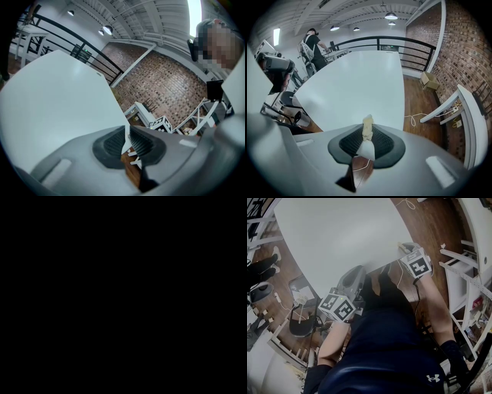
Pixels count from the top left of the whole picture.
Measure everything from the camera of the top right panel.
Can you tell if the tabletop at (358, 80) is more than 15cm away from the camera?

yes

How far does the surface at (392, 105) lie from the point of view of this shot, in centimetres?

approximately 13.1cm

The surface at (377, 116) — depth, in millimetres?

approximately 116mm

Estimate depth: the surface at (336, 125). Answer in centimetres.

approximately 11.4cm

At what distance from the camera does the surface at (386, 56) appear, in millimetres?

approximately 373mm

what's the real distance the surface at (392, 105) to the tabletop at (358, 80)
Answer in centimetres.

approximately 14.5cm

